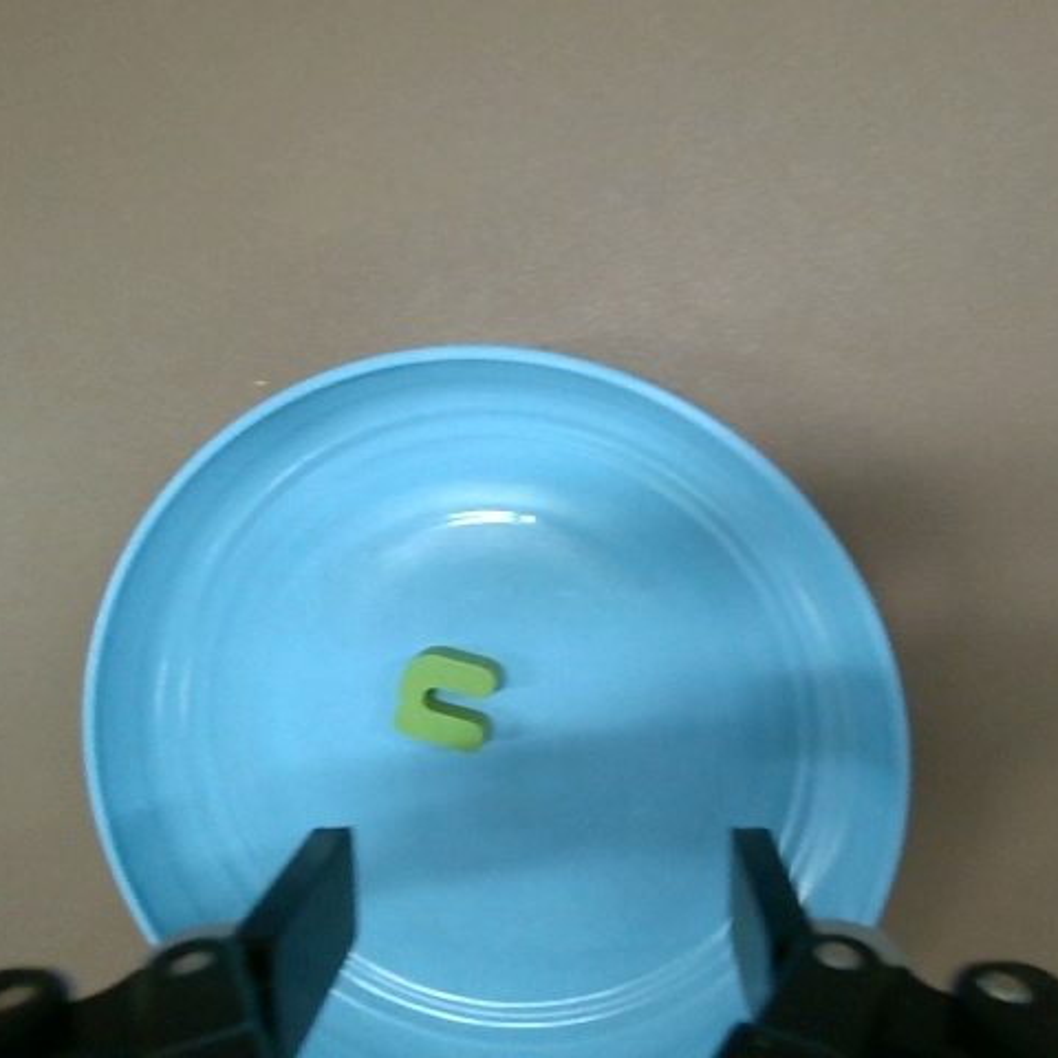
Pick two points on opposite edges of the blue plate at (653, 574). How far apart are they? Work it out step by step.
Physical size ≈ 19.2 cm
Edges: (84, 702), (904, 702)
Size in the image = 904 - 84 = 820 px
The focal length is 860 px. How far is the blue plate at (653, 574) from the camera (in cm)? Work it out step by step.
Distance = focal length · physical size / size in the image = 860 · 19.2 / 820 = 20.1 cm
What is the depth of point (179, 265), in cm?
21.2
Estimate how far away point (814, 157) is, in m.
0.195
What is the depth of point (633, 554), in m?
0.205
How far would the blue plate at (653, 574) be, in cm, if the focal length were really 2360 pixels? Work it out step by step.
Distance = focal length · physical size / size in the image = 2360 · 19.2 / 820 = 55.3 cm
